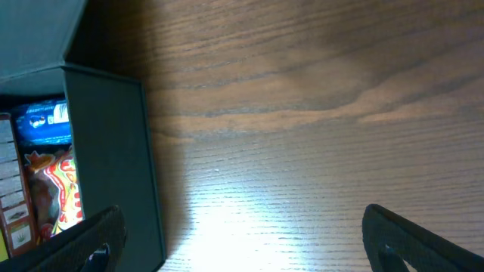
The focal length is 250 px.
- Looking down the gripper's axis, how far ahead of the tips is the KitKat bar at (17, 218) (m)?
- 0.099 metres
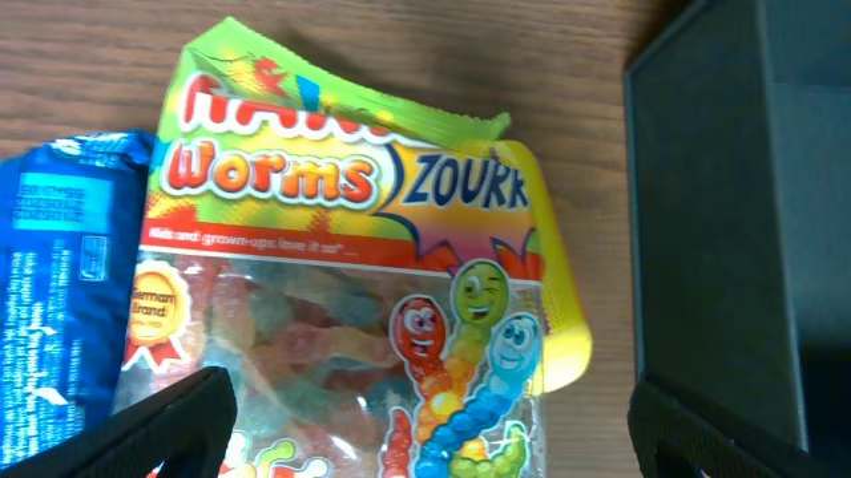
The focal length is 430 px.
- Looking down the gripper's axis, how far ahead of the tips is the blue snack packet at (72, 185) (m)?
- 0.054 metres
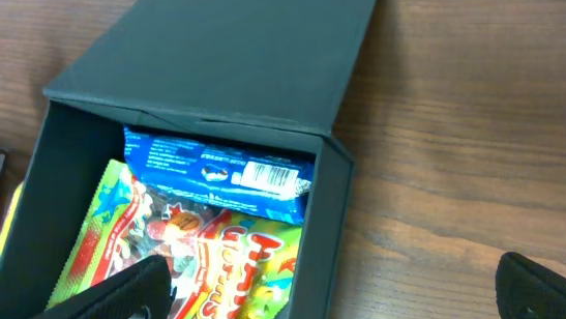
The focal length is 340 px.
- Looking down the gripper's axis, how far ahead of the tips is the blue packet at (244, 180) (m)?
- 0.116 metres
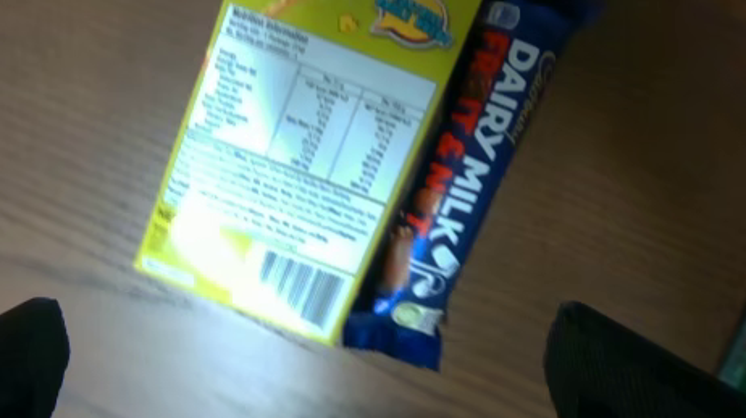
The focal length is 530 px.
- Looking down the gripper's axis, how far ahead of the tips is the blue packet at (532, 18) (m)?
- 0.105 metres
